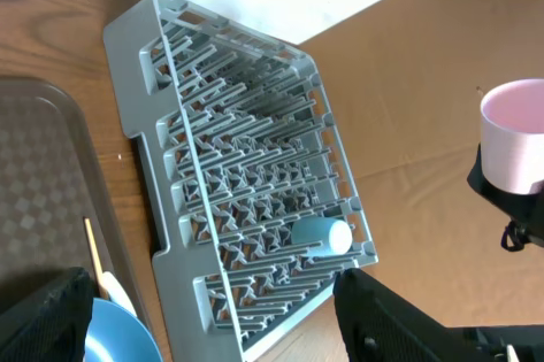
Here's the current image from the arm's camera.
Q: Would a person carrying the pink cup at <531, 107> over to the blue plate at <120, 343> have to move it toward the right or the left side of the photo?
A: Left.
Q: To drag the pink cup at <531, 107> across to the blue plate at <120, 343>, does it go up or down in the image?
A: Down.
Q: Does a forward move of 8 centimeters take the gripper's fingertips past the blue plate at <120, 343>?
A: No.
